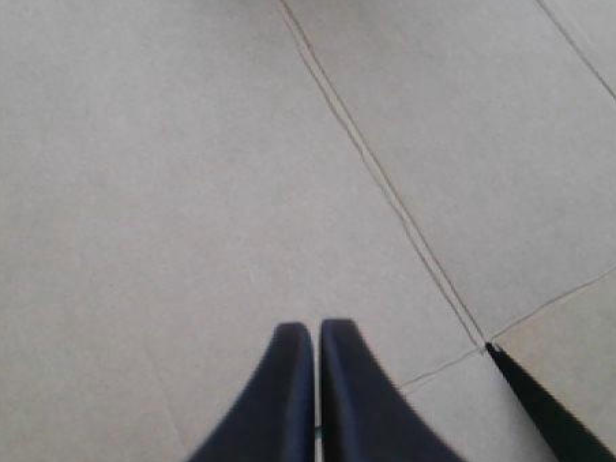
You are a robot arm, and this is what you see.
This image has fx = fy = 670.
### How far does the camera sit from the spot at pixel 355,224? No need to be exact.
Approximately 11 inches.

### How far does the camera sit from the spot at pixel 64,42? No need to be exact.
Approximately 11 inches.

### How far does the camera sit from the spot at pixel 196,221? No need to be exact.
Approximately 10 inches.

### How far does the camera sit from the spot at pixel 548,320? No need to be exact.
Approximately 10 inches.

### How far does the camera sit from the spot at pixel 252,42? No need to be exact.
Approximately 12 inches.

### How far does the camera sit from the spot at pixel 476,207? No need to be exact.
Approximately 11 inches.

